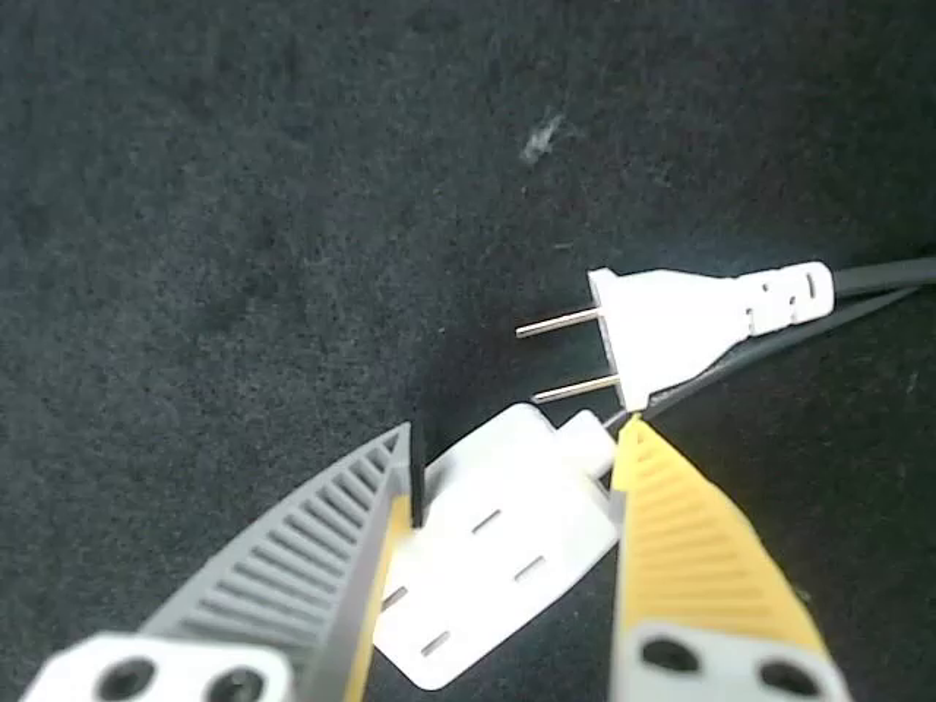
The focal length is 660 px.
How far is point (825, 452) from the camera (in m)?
0.129
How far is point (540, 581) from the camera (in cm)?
12.0
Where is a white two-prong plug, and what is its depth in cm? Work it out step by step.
Pixel: (670, 322)
Opposite edges: (674, 271), (678, 384)
Size in pixels = sqrt((678 - 674)**2 + (384 - 271)**2) = 113 px
Actual size ~ 2.0 cm
Distance from the camera = focal length * actual size / size in pixels = 660 * 2.0 / 113 = 11.7 cm
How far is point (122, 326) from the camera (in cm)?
12.9
